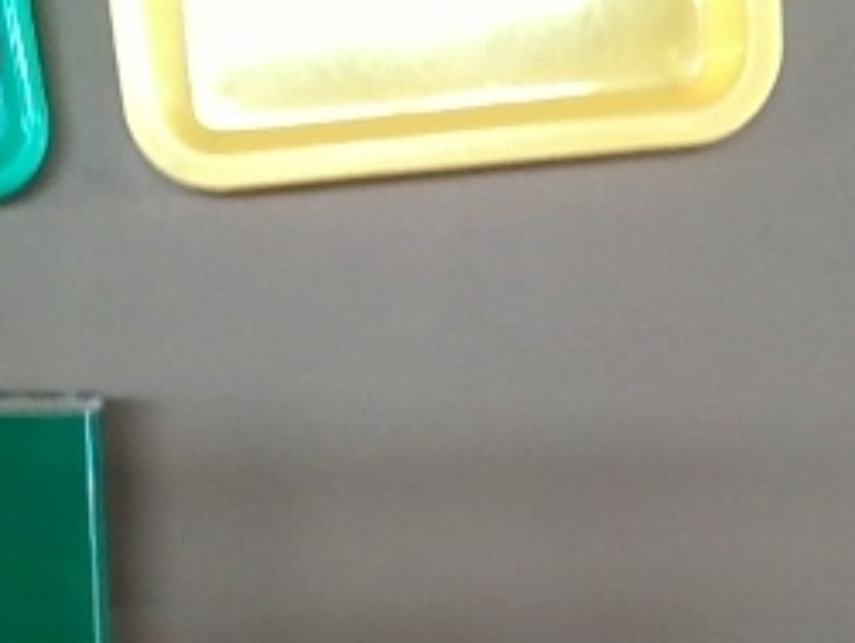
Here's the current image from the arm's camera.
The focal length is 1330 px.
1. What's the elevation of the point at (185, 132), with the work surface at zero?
Its height is 16 mm.
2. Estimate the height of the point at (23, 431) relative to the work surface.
Its height is 66 mm.
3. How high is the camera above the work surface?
It's 569 mm up.
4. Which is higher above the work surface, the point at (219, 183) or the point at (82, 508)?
It's the point at (82, 508).
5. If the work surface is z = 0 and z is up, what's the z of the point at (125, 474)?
It's 0 mm up.
